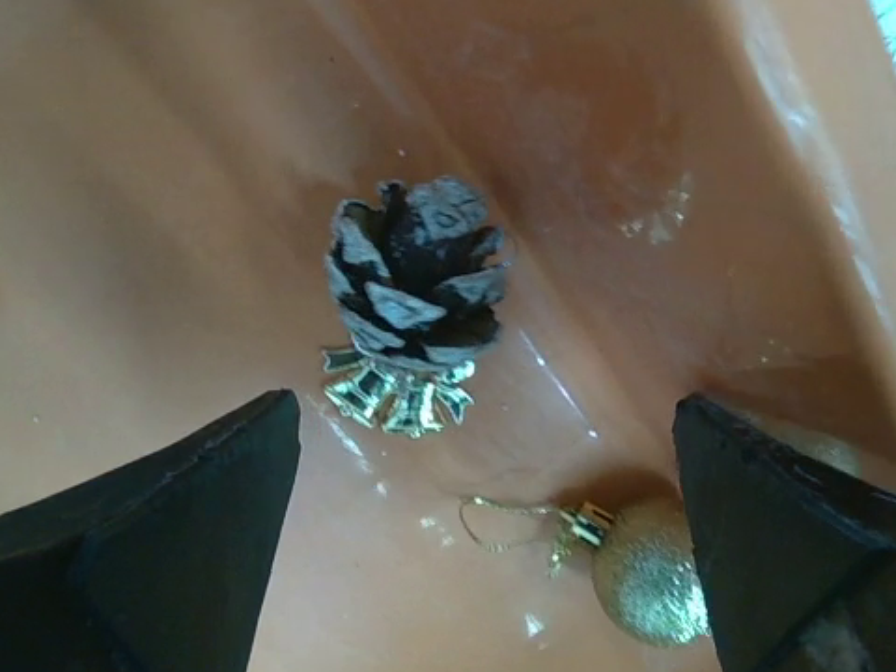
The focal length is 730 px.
> Trimming the image from the top edge downward, which of the gold glitter ball or the frosted pine cone stays visible longer? Answer in JSON.
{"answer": "the gold glitter ball"}
> A card covers exactly one half of the image, right or left. Which half must it be if the gold glitter ball is showing? Answer in JSON.
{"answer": "left"}
> Turn the picture upside down. Is the gold glitter ball now to the right or left of the frosted pine cone? Answer in JSON.
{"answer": "left"}
> If the photo is revealed on screen with a downward wipe, which of the gold glitter ball or the frosted pine cone shows up first? Answer in JSON.
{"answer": "the frosted pine cone"}
